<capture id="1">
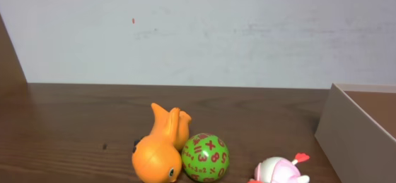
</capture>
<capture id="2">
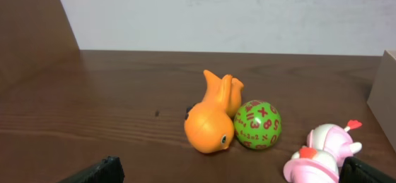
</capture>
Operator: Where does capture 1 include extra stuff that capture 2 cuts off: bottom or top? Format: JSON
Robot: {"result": "top"}
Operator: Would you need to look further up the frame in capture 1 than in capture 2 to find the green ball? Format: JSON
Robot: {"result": "no"}
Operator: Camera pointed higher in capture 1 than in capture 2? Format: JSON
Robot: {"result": "yes"}
